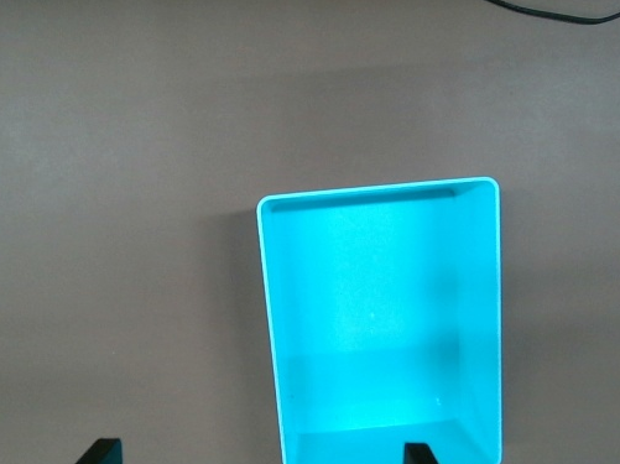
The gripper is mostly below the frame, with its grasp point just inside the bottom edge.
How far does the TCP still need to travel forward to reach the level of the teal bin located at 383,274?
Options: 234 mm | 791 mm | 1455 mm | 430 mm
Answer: 430 mm
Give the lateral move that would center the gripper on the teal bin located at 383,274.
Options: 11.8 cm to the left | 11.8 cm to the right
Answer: 11.8 cm to the right
